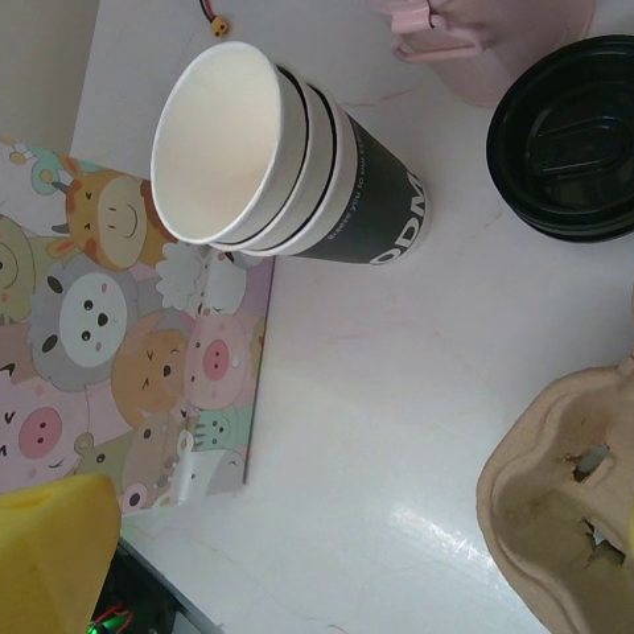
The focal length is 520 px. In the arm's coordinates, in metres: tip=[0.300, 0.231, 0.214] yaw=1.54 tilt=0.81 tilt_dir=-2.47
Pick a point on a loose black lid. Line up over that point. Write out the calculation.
Loose black lid: at (595, 132)
Spot straight below the gripper: (578, 431)
Gap right in the image ≈ 0.010 m
Gap up in the image ≈ 0.137 m
Image right, in the arm's axes = (cos(yaw), sin(yaw)) = (cos(1.54), sin(1.54)) = (0.031, 1.000)
Image up, in the arm's axes = (-sin(yaw), cos(yaw)) = (-1.000, 0.031)
Move = gap right × image right + gap up × image up = 0.010 × (0.031, 1.000) + 0.137 × (-1.000, 0.031) = (-0.137, 0.014) m
New position = tip + move = (0.300, 0.231) + (-0.137, 0.014) = (0.163, 0.245) m
Length of the move = √((-0.137)² + 0.014²) = 0.138 m
Already lined up (within 0.02 m)? 0.138 ≥ 0.02, so no
